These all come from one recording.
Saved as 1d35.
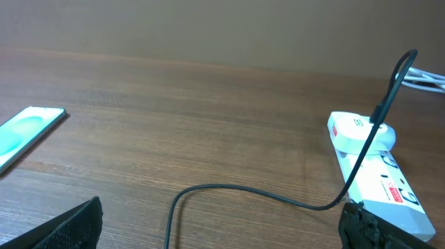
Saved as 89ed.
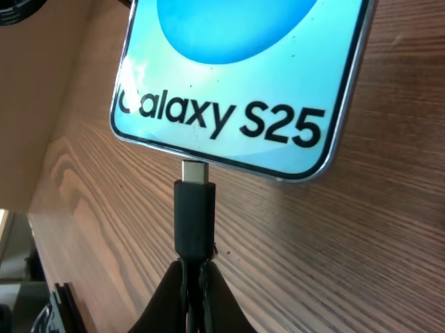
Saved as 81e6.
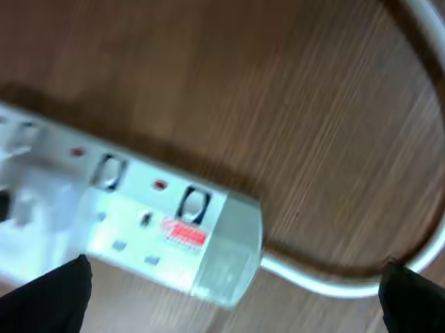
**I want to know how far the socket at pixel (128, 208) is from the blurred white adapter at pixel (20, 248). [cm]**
5.6 centimetres.

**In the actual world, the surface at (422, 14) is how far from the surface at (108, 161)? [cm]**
20.4 centimetres.

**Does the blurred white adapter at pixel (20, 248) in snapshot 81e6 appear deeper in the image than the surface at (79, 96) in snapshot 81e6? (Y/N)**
N.

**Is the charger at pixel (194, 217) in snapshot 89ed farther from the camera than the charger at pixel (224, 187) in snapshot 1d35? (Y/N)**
N.

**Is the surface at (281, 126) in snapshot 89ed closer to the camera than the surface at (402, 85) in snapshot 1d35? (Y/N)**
Y.

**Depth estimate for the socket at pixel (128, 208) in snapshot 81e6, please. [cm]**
18.3 centimetres.

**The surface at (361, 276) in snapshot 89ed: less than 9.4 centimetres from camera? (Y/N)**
N.

